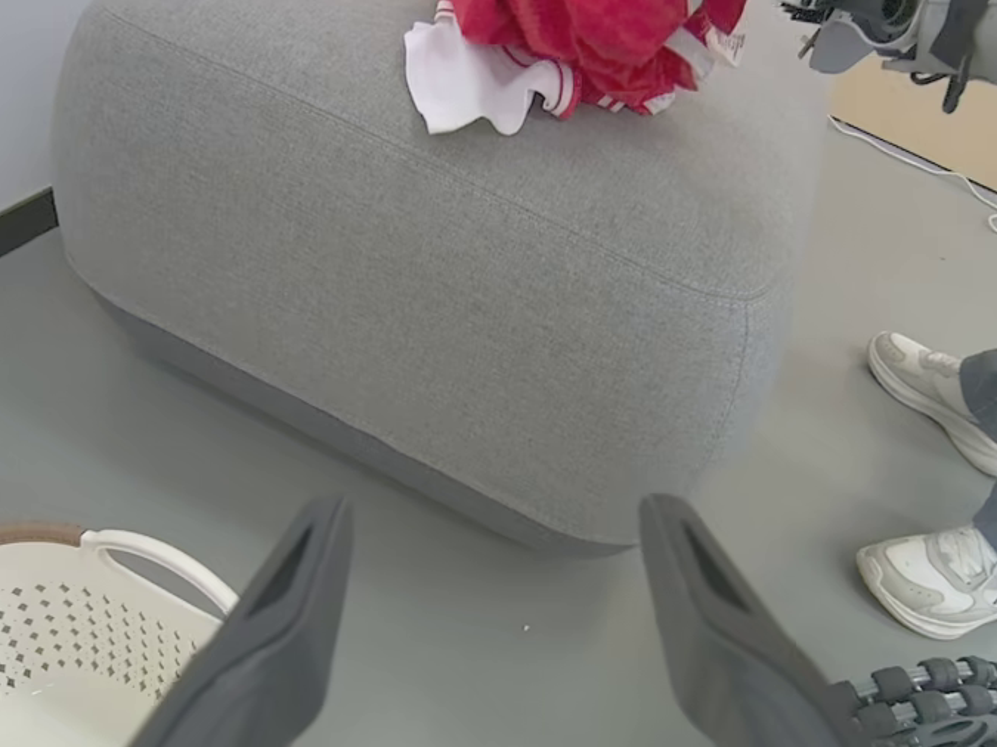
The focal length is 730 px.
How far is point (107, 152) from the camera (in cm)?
49.7
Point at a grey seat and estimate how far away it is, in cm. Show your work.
Position in the image: (489, 303)
Edge pixels: (58, 101), (786, 312)
Size in pixels = √((786 - 58)² + (312 - 101)²) = 758 px
Actual size ≈ 52.1 cm
Depth = focal length · actual size / size in pixels = 730 · 52.1 / 758 = 50.2 cm
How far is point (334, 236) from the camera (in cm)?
47.3
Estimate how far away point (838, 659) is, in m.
0.671
